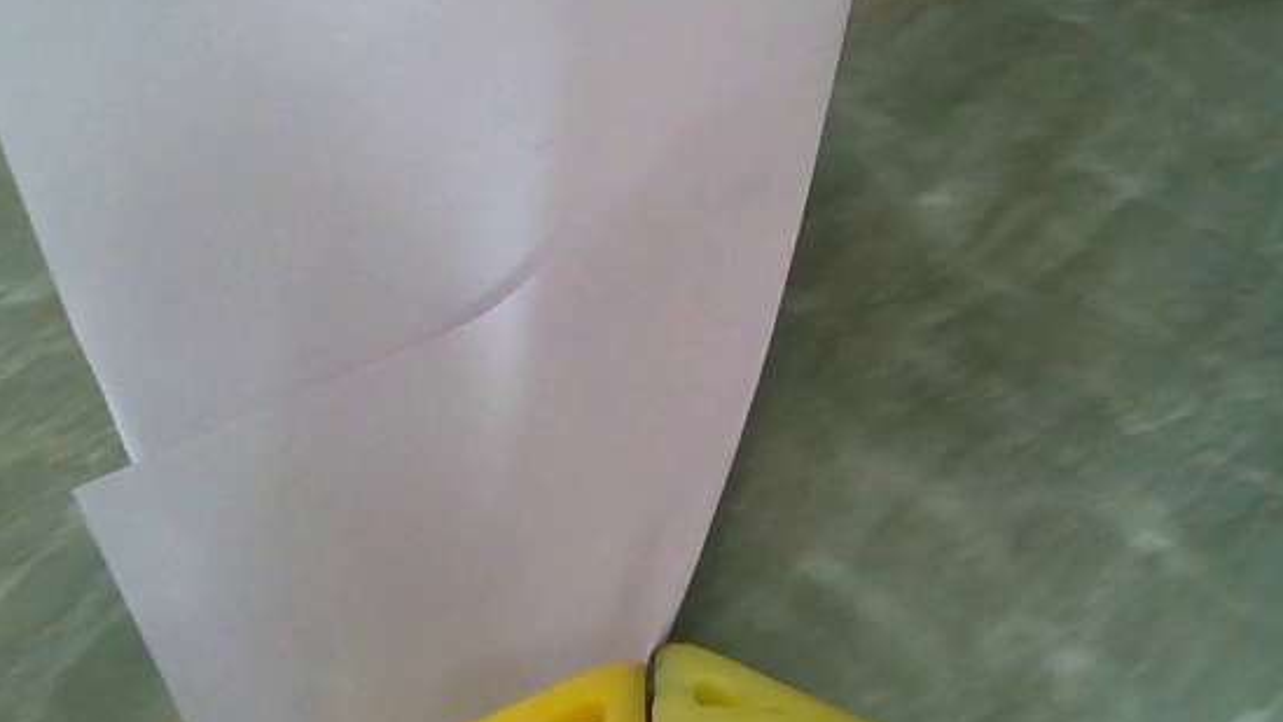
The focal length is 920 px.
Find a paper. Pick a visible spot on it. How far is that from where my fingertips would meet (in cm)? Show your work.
Where the fingertips would meet: pixel (666, 702), depth ~ 9.4 cm
Paper: pixel (410, 113), depth ~ 12.0 cm
Ahead = object depth - fingertip depth = 12.0 - 9.4 = 2.6 cm
Right of the fingertips ~ -3.3 cm
Down from the fingertips ~ -6.7 cm
Straight-line distance = sqrt(ahead**2 + right**2 + down**2) = sqrt(2.6**2 + (-3.3)**2 + (-6.7)**2) = 7.9 cm
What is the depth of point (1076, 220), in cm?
11.3
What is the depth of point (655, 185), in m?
0.12
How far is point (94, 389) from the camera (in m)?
0.12
